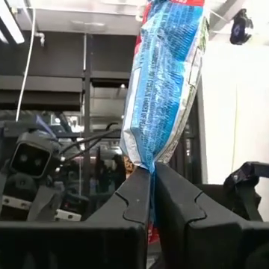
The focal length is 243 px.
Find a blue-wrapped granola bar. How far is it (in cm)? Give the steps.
Location: (164, 83)
Edge pixels: (130, 76), (196, 91)
Span in the image = √((196 − 130)² + (91 − 76)²) = 68 px
True span ≈ 3.2 cm
Depth = focal length × true span / span in the image = 243 × 3.2 / 68 = 11.4 cm
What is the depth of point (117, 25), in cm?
242.2
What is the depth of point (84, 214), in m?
0.320
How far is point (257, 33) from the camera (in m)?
2.625
